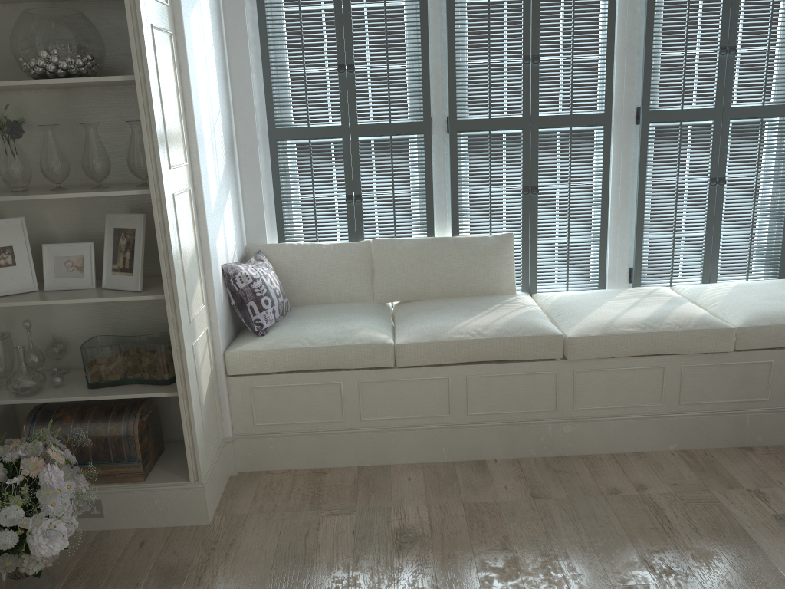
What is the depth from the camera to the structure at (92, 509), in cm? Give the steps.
Edge pixels: (77, 516), (104, 516)
Real size parallel to the image plane: about 10.9 cm
Size in the image = 104 - 77 = 27 px
Focal length: about 680 px
Depth = focal length * real size / size in the image = 680 * 10.9 / 27 = 274.5 cm
